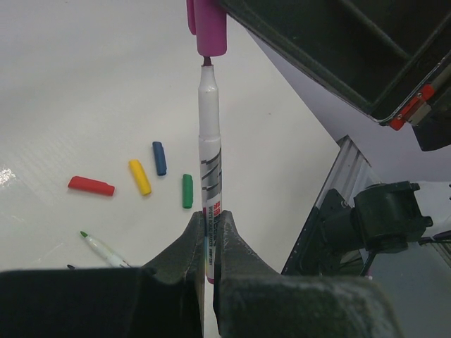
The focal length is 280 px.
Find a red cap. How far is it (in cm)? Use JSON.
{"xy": [91, 186], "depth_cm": 27.1}
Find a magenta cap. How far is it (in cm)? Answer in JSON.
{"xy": [209, 28], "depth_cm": 9.5}
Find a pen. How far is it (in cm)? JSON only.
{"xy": [209, 162], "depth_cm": 12.3}
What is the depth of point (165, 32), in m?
0.438
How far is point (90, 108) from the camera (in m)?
0.311
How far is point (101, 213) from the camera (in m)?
0.272
